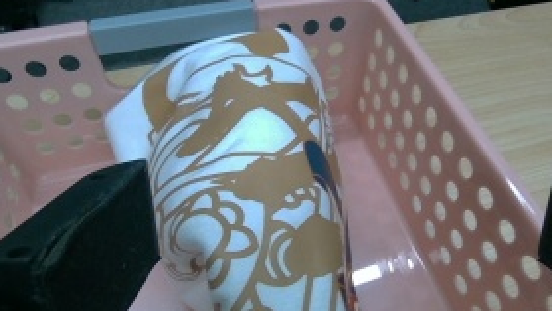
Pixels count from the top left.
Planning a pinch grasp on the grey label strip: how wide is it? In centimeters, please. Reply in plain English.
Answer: It measures about 1.8 cm.
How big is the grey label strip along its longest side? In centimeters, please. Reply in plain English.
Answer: Roughly 7.6 cm at its longest.
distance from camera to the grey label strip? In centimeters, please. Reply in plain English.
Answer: Depth: 20.6 cm.
